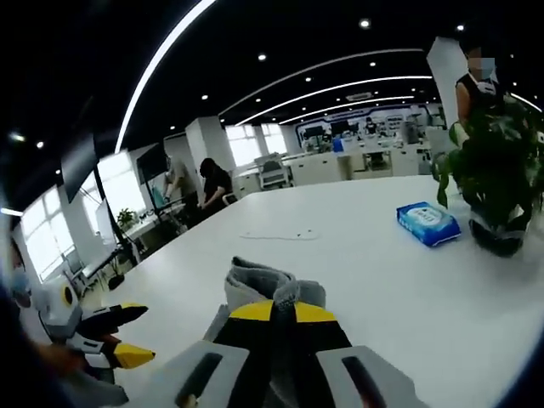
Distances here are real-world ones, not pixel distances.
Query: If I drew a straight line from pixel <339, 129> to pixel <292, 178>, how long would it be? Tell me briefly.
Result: approx 3.32 meters
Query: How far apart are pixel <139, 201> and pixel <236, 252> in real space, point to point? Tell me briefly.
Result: Somewhere around 4.17 meters.
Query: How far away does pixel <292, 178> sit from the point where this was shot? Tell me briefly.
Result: It's roughly 2.81 meters from the lens.
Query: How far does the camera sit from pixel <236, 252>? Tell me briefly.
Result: Approximately 0.51 meters.
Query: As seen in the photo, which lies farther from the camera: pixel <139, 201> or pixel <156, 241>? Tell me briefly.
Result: Probably pixel <139, 201>.
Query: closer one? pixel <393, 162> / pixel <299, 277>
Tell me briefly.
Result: Pixel <299, 277> is nearer the lens.
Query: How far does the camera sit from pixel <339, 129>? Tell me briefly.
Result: Its depth is about 4.83 meters.
